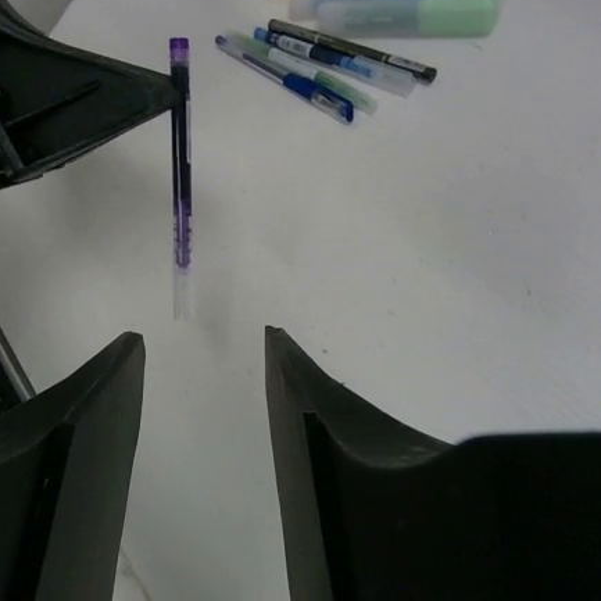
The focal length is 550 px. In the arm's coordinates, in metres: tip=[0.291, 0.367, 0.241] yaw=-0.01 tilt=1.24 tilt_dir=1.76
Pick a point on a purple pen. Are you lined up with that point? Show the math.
Purple pen: at (179, 46)
Where the gripper would land if lowered straight down: (399, 399)
Error right in the picture ≈ -0.044 m
Error up in the picture ≈ 0.152 m
Picture right, in the arm's axes = (cos(yaw), sin(yaw)) = (cos(-0.01), sin(-0.01)) = (1.000, -0.010)
Picture up, in the arm's axes = (-sin(yaw), cos(yaw)) = (0.010, 1.000)
Move = error right · picture right + error up · picture up = -0.044 · (1.000, -0.010) + 0.152 · (0.010, 1.000) = (-0.042, 0.152) m
New position = tip + move = (0.291, 0.367) + (-0.042, 0.152) = (0.249, 0.519) m
Distance to move = √((-0.042)² + 0.152²) = 0.158 m
Lined up (within 0.02 m)? 0.158 ≥ 0.02, so no
